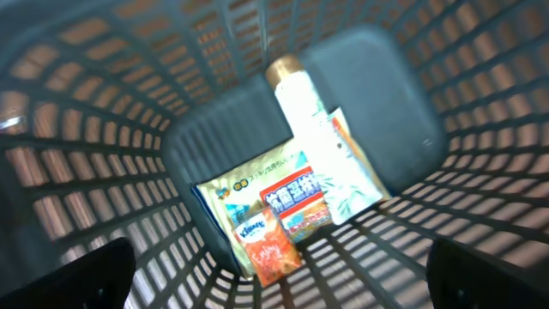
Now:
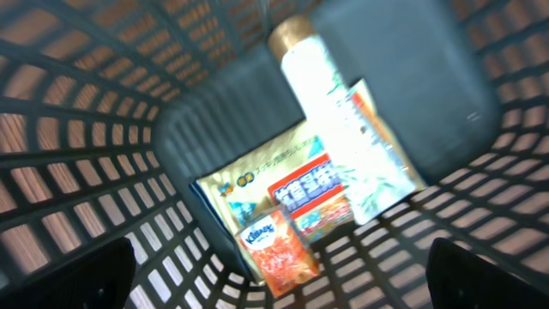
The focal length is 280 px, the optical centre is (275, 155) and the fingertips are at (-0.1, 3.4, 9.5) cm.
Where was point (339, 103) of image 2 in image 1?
[320, 123]
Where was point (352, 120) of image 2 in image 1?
[331, 137]
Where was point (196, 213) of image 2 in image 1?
[194, 214]
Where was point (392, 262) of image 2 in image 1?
[363, 252]
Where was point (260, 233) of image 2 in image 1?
[253, 228]
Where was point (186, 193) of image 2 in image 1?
[187, 196]
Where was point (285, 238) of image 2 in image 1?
[273, 233]
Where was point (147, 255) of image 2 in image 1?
[147, 244]
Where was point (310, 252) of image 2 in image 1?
[294, 247]
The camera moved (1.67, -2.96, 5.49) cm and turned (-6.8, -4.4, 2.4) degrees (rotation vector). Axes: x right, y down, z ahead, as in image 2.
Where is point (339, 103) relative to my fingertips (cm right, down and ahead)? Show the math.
In image 1: (320, 123)
Lens distortion: small
Corrected for the turn = (320, 123) rotated by (6.8, 4.4, -2.4) degrees = (341, 86)
Parallax in y = 86 - 103 = -17 px
Pixels from centre = 86 - 155 = -69 px
Depth = (focal length * move down - pixels from centre * move ahead) / parallax = (280 * (-2.96) - (-69) * 5.49) / (-17) = (-828.8 - (-378.81)) / (-17) = -449.99 / (-17) = 26.5 cm
Right of the camera = (x - centre x) * depth / focal length = (339 - 275) * 26.5 / 280 = 6.1 cm
Down from the camera = (y - centre y) * depth / focal length = (103 - 155) * 26.5 / 280 = -4.9 cm
From the fingertips = (right, down, depth) - fingertips = (6.1, -4.9, 26.5) - (-0.1, 3.4, 9.5) = (6.2, -8.3, 17.0) cm
Would closing now pinch that exact spot? no
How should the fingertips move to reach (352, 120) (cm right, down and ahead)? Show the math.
In image 1: (331, 137)
Lens distortion: small
Corrected for the turn = (331, 137) rotated by (6.8, 4.4, -2.4) degrees = (353, 100)
Parallax in y = 100 - 120 = -20 px
Pixels from centre = 100 - 155 = -55 px
Depth = (focal length * move down - pixels from centre * move ahead) / parallax = (280 * (-2.96) - (-55) * 5.49) / (-20) = (-828.8 - (-301.95)) / (-20) = -526.85 / (-20) = 26.3 cm
Right of the camera = (x - centre x) * depth / focal length = (352 - 275) * 26.3 / 280 = 7.2 cm
Down from the camera = (y - centre y) * depth / focal length = (120 - 155) * 26.3 / 280 = -3.3 cm
From the fingertips = (right, down, depth) - fingertips = (7.2, -3.3, 26.3) - (-0.1, 3.4, 9.5) = (7.3, -6.7, 16.8) cm
Would closing now pinch that exact spot? no
